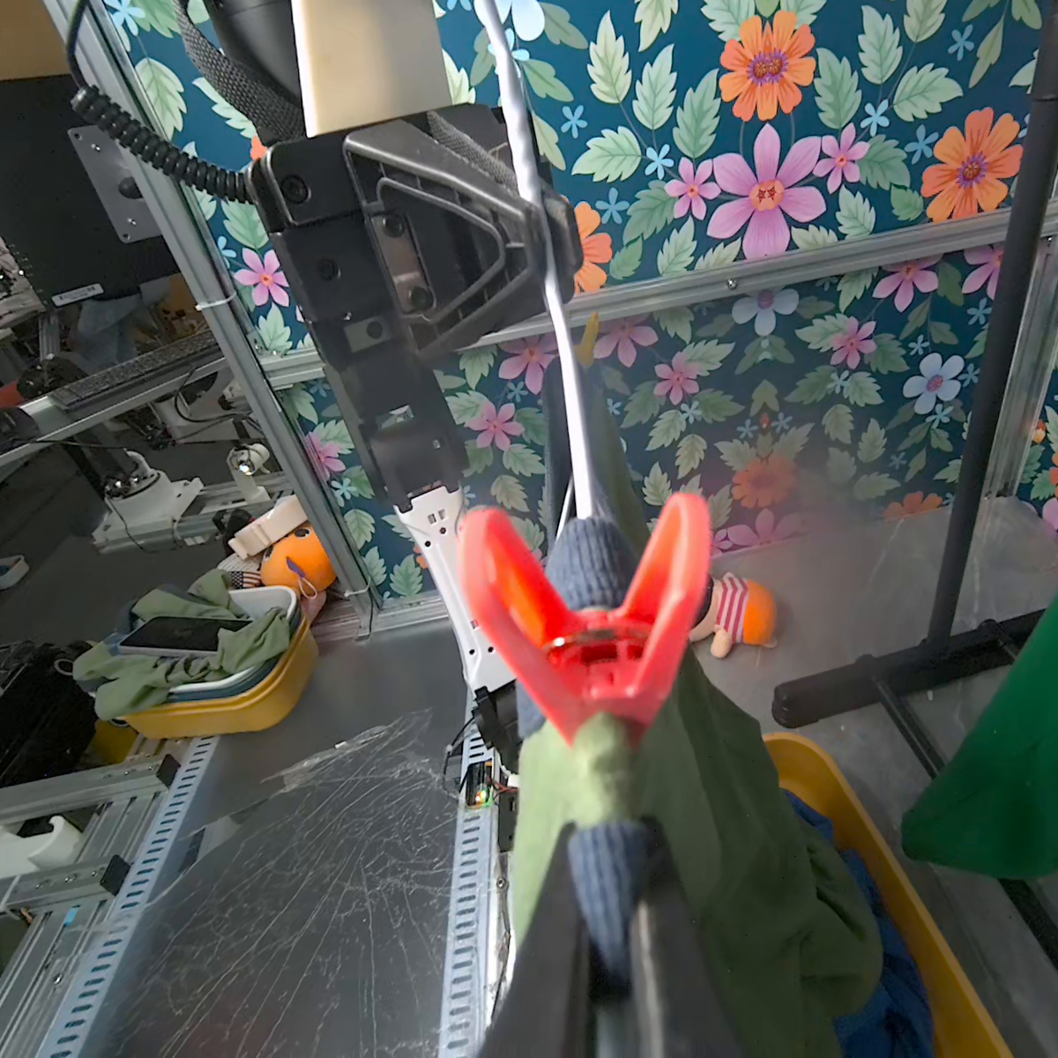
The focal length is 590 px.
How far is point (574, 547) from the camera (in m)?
0.110
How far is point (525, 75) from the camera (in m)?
0.615
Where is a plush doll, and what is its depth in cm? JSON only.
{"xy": [739, 619], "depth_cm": 74.5}
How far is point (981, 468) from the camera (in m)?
0.531
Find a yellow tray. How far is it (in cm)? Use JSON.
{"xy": [950, 1011], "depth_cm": 42.8}
